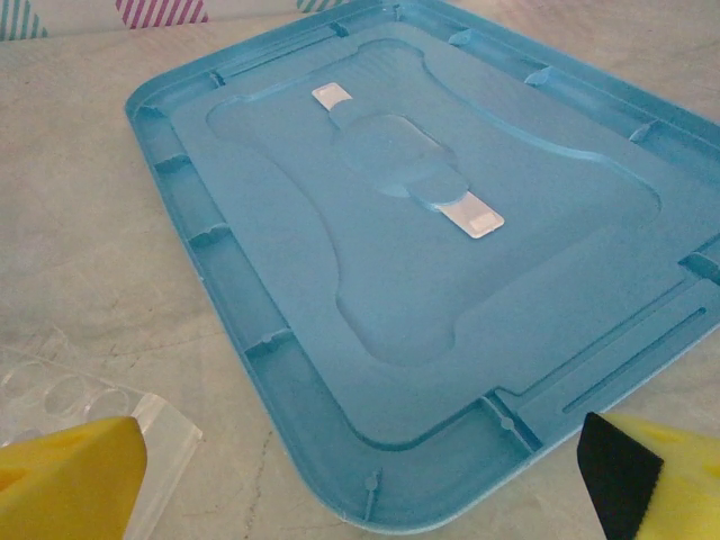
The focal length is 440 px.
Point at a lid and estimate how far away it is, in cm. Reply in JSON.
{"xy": [448, 231], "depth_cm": 20.6}
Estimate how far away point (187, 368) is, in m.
0.18
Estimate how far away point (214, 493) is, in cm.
15.3
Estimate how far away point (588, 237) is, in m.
0.19
